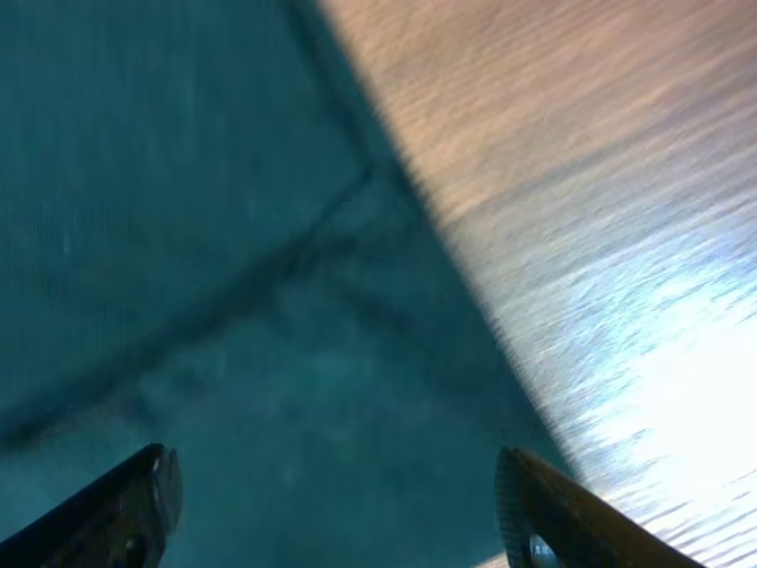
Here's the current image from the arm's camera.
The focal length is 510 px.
From the hand's current position, the dark cloth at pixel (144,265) is to the left.
The approach-axis offset between the TCP and the dark cloth is 7 centimetres.
In the wrist view, the vertical jog that puts the tool tip in line with the dark cloth is 1 centimetre up.
